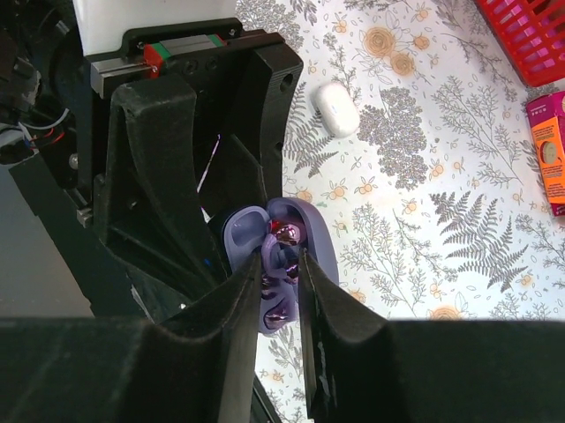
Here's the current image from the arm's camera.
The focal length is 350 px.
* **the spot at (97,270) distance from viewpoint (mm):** 411
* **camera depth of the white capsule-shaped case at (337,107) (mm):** 409
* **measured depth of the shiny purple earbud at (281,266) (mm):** 155
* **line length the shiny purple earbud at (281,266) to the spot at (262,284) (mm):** 12
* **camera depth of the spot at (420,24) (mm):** 442
